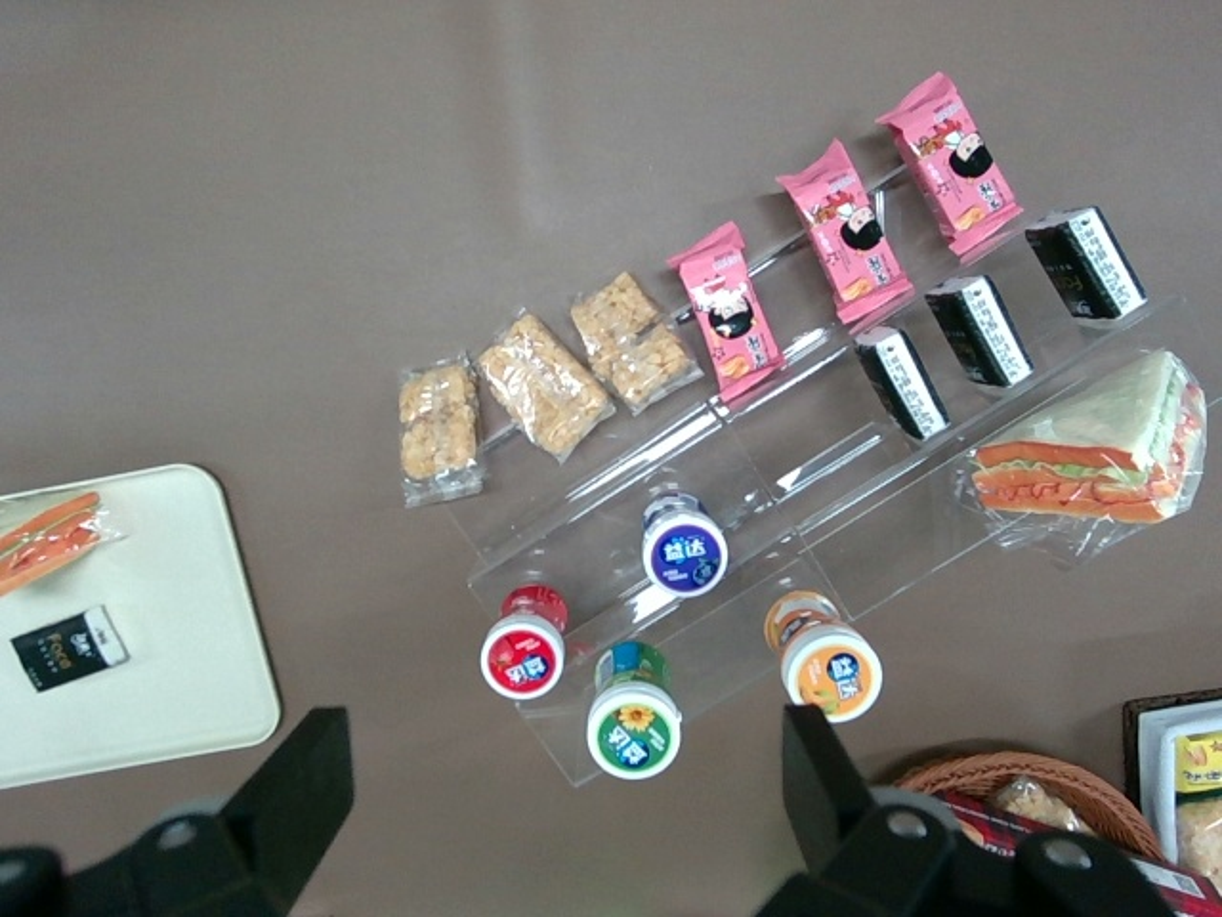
- Ranking the objects by how close they appear to the image's bottom edge, closest first, does the sandwich rank above the packet @ (936,134)? Format: JSON
- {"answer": "yes"}
- Which half of the photo, right or left, would you crop off to keep the sandwich? Format: JSON
- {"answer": "left"}
